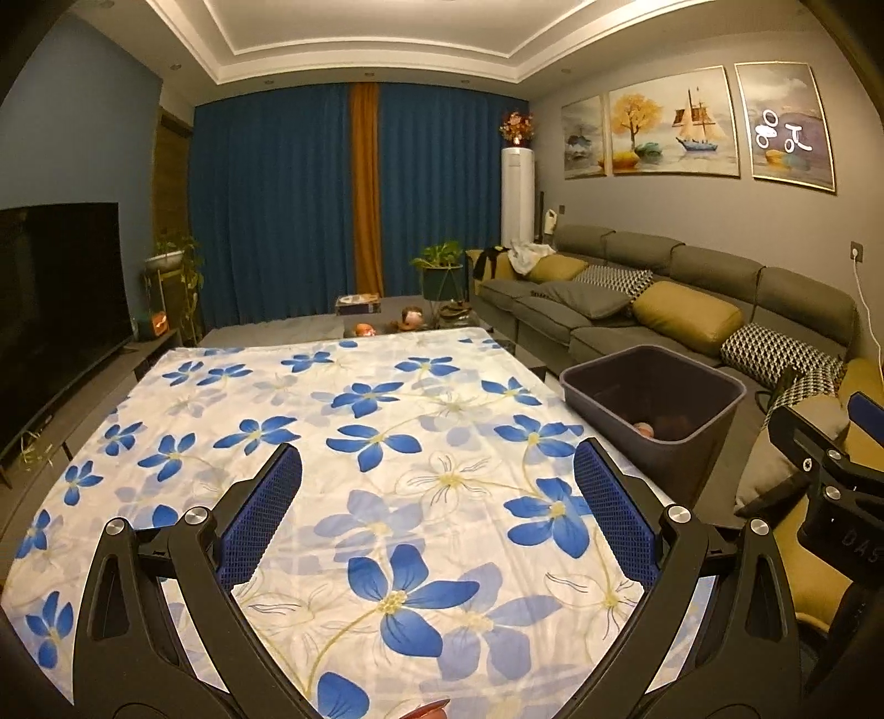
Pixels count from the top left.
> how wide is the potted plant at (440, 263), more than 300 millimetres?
no
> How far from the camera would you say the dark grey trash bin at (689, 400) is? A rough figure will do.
The camera is 45 centimetres from the dark grey trash bin at (689, 400).
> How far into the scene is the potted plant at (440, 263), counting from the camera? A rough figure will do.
Looks like 155 centimetres.
